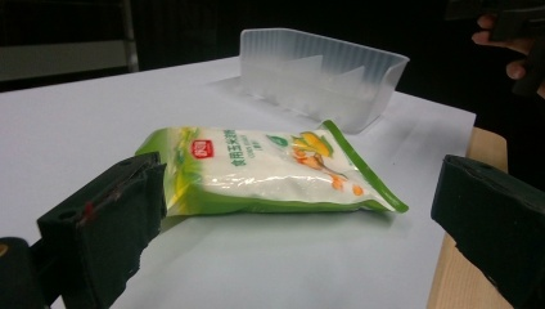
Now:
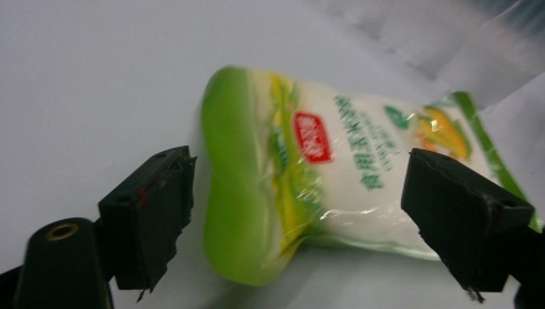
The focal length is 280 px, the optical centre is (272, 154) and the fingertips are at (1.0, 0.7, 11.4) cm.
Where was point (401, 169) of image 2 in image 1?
[261, 156]
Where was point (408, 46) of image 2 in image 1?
[296, 105]
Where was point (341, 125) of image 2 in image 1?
[224, 141]
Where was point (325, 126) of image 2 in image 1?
[212, 143]
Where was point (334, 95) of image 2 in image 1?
[223, 130]
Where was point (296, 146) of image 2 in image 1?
[189, 153]
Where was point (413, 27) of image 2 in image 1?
[294, 91]
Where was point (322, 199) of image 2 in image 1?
[200, 172]
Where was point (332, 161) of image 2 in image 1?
[212, 157]
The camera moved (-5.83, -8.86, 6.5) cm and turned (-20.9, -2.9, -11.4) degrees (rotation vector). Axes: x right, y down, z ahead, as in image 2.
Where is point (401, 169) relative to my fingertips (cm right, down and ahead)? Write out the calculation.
In image 1: (261, 156)
Lens distortion: small
Without the rotation = (261, 156) rotated by (20.9, 2.9, 11.4) degrees = (285, 49)
Disparity in y = 49 − 169 = -120 px
Pixels from centre = 49 − 154 = -105 px
Depth = (focal length × move down − pixels from centre × move ahead) ÷ disparity = (280 × (-8.86) − (-105) × 6.5) ÷ (-120) = (-2480.8 − (-682.5)) ÷ (-120) = -1798.3 ÷ (-120) = 15.0 cm
Right of the camera = (x − centre x) × depth ÷ focal length = (401 − 272) × 15.0 ÷ 280 = 6.9 cm
Down from the camera = (y − centre y) × depth ÷ focal length = (169 − 154) × 15.0 ÷ 280 = 0.8 cm
Offset = (right, down, depth) − fingertips = (6.9, 0.8, 15.0) − (1.0, 0.7, 11.4) = (5.9, 0.1, 3.6) cm
If I closed now, would that point be between the fingertips? no
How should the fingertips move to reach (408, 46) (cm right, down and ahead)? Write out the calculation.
In image 1: (296, 105)
Lens distortion: small
Without the rotation = (296, 105) rotated by (20.9, 2.9, 11.4) degrees = (337, -5)
Disparity in x = 337 − 408 = -71 px
Pixels from centre = 337 − 272 = 65 px
Depth = (focal length × move right − pixels from centre × move ahead) ÷ disparity = (280 × (-5.83) − 65 × 6.5) ÷ (-71) = (-1632.4 − 422.5) ÷ (-71) = -2054.9 ÷ (-71) = 28.9 cm
Right of the camera = (x − centre x) × depth ÷ focal length = (408 − 272) × 28.9 ÷ 280 = 14.0 cm
Down from the camera = (y − centre y) × depth ÷ focal length = (46 − 154) × 28.9 ÷ 280 = -11.1 cm
Offset = (right, down, depth) − fingertips = (14.0, -11.1, 28.9) − (1.0, 0.7, 11.4) = (13.0, -11.8, 17.5) cm
If I closed now, would that point be between the fingertips? no
